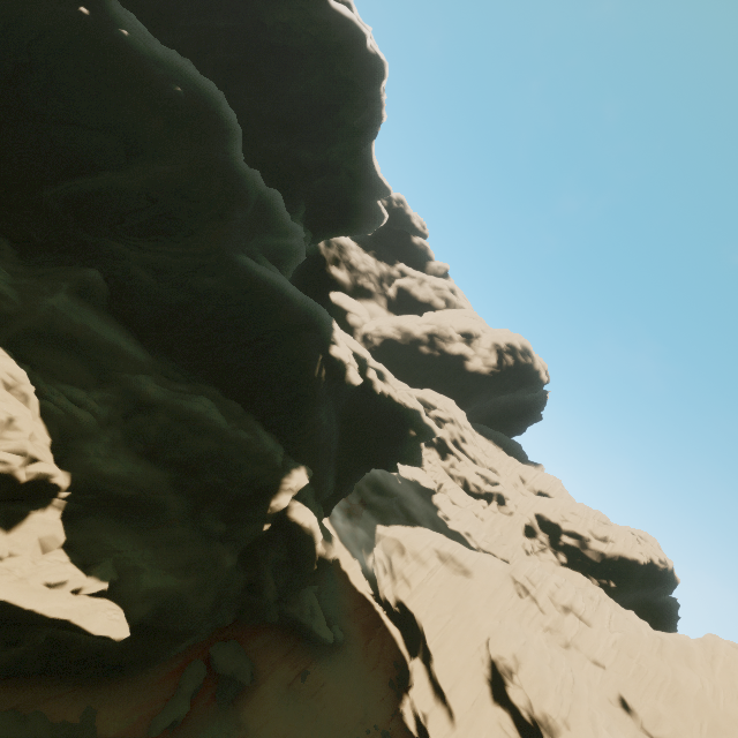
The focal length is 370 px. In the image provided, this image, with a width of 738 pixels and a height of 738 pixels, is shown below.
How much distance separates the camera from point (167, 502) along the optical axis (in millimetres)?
16594

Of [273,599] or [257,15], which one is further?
[257,15]

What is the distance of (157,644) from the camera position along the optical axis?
50.4ft

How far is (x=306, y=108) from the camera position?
1521 inches

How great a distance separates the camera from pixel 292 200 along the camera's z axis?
43.1 meters

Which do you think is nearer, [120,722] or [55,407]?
[55,407]

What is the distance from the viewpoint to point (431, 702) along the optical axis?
28.7 metres

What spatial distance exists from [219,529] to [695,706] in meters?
35.1

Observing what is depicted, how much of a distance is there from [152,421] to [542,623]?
124 ft

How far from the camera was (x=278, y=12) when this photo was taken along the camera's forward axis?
32.8 meters

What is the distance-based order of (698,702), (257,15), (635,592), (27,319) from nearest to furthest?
1. (27,319)
2. (698,702)
3. (257,15)
4. (635,592)

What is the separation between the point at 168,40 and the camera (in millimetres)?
31891

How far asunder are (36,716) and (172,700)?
5.99 m

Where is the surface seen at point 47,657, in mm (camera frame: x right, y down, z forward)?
(-12334, 11094, 14172)

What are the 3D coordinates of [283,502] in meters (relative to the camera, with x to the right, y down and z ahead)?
(-5.00, 7.75, 21.47)

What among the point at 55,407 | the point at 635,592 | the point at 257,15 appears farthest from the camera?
the point at 635,592

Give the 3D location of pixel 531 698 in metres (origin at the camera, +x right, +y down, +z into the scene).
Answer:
(11.50, 23.38, 26.20)

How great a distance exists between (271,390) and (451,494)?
34.3m

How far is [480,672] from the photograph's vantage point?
97.4ft

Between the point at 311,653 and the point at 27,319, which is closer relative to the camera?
the point at 27,319

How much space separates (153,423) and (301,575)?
511 inches

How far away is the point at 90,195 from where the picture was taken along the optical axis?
64.4 ft

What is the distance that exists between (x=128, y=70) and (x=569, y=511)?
210 feet
